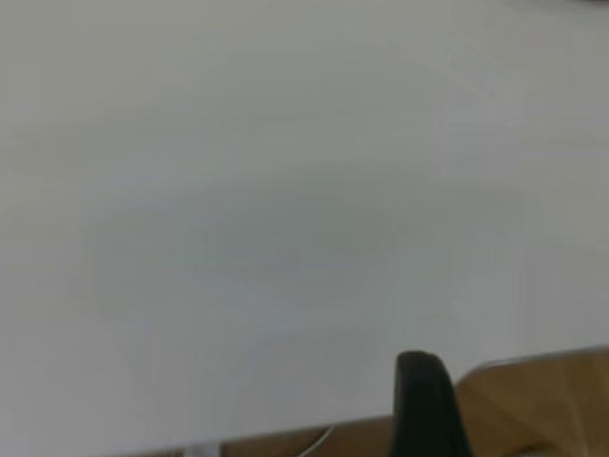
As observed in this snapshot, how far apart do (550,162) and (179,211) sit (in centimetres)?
26.9

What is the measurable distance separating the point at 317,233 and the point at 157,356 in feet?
0.449

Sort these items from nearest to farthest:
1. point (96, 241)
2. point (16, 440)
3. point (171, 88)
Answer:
point (16, 440), point (96, 241), point (171, 88)

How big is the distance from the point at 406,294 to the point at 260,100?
188 millimetres

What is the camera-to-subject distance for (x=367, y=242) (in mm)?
493

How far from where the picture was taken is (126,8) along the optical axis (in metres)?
0.579

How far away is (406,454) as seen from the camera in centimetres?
10.0

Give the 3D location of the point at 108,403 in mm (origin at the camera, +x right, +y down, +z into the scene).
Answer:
(-126, 113, 457)

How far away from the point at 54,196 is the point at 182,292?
0.402 feet

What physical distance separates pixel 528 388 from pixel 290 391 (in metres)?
0.821

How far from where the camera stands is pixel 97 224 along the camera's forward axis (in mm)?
507

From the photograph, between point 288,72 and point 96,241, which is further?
point 288,72

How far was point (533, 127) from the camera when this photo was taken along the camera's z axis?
1.716 feet

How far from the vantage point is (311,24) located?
0.567 meters

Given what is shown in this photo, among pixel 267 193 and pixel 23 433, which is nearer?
pixel 23 433

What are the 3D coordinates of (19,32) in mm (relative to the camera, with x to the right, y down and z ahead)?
(-228, -156, 573)

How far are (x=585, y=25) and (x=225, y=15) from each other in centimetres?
28.3

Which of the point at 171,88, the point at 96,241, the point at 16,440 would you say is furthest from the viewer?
the point at 171,88

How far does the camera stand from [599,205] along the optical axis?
0.496m

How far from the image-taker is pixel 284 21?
57.0cm

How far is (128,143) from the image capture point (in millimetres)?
531

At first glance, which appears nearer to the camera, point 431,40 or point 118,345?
point 118,345

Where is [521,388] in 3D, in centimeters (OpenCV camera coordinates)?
(35.8, 26.4, 116.7)
